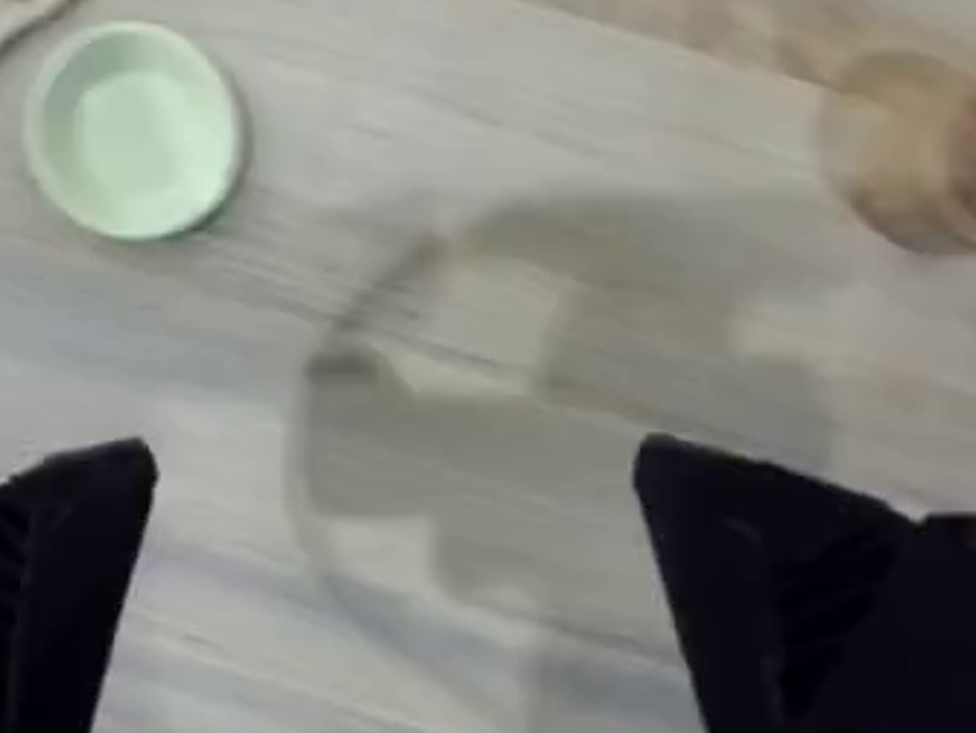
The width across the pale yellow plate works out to 8.3 cm.
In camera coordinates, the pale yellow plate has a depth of 40.3 cm.
